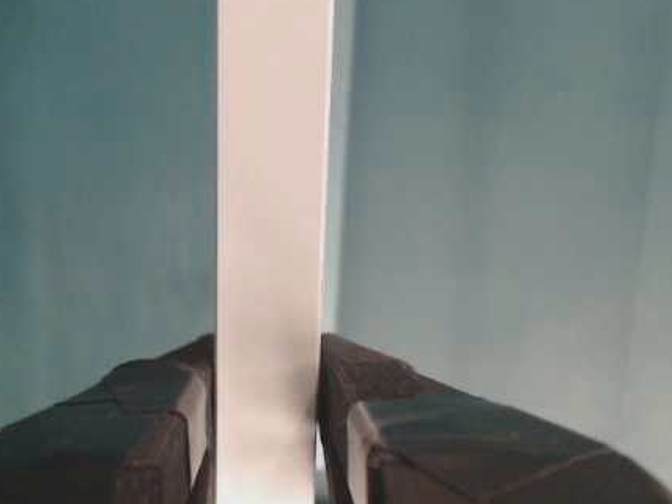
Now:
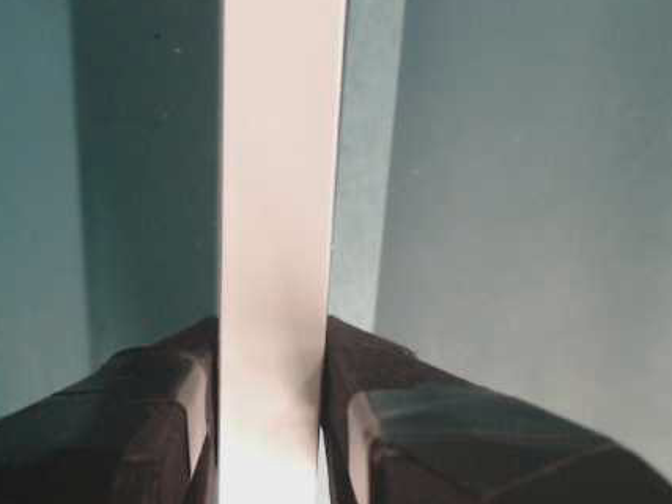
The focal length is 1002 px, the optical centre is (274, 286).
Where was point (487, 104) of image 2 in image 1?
[403, 90]
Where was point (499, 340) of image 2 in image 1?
[416, 210]
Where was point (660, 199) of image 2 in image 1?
[489, 135]
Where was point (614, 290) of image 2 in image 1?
[471, 182]
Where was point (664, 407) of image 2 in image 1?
[502, 245]
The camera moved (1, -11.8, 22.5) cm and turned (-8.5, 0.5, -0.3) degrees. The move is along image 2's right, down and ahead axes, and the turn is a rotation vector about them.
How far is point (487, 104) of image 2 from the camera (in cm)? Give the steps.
In image 1: (403, 90)
Lens distortion: small
Corrected for the turn = (403, 90) rotated by (8.5, -0.5, 0.3) degrees = (401, -69)
Shift in y = -69 - 104 = -173 px
Pixels from centre = -69 - 286 = -355 px
Depth = (focal length * move down - pixels from centre * move ahead) / shift = (1002 * (-11.8) - (-355) * 22.5) / (-173) = (-11823.6 - (-7987.5)) / (-173) = -3836.1 / (-173) = 22.2 cm
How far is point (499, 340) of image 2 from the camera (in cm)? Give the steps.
In image 1: (416, 210)
Lens distortion: small
Corrected for the turn = (416, 210) rotated by (8.5, -0.5, 0.3) degrees = (411, 59)
Shift in y = 59 - 340 = -281 px
Pixels from centre = 59 - 286 = -227 px
Depth = (focal length * move down - pixels from centre * move ahead) / shift = (1002 * (-11.8) - (-227) * 22.5) / (-281) = (-11823.6 - (-5107.5)) / (-281) = -6716.1 / (-281) = 23.9 cm
